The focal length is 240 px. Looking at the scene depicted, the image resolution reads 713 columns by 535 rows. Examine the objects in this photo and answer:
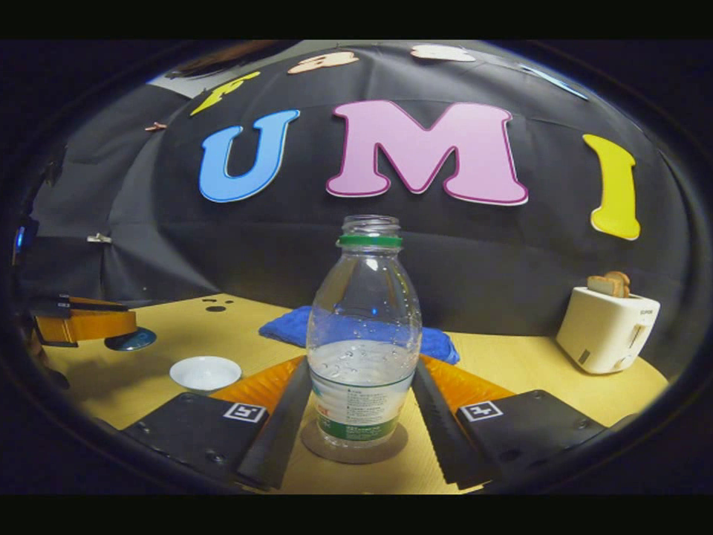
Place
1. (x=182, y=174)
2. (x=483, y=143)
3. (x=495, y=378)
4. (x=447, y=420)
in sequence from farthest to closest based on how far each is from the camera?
1. (x=182, y=174)
2. (x=483, y=143)
3. (x=495, y=378)
4. (x=447, y=420)

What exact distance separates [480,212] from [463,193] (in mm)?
59

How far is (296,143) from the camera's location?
0.558m

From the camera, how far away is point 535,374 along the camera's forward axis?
313 mm

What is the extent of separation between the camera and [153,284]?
61.0 centimetres

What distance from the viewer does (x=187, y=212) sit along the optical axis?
639mm

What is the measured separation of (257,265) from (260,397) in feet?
2.061

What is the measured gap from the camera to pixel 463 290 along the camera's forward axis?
53.1 centimetres

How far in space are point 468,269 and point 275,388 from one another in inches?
20.35

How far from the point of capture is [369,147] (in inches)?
20.30

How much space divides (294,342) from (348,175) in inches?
16.96

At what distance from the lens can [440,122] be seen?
1.497 ft

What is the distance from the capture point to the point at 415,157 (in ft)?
1.621

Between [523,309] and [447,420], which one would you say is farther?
[523,309]

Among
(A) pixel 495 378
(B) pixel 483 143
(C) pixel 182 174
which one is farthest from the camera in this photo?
(C) pixel 182 174

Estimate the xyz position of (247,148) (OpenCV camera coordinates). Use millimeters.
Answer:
(-318, -411, 601)

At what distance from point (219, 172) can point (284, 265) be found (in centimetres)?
41.2

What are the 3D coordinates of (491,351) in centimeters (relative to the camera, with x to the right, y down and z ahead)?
(28.5, 19.0, 42.9)

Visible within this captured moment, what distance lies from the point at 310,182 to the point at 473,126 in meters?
0.430

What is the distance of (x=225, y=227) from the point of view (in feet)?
2.170

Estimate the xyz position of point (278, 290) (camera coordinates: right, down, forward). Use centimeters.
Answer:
(-22.2, 6.9, 66.7)

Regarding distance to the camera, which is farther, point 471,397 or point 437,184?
point 437,184
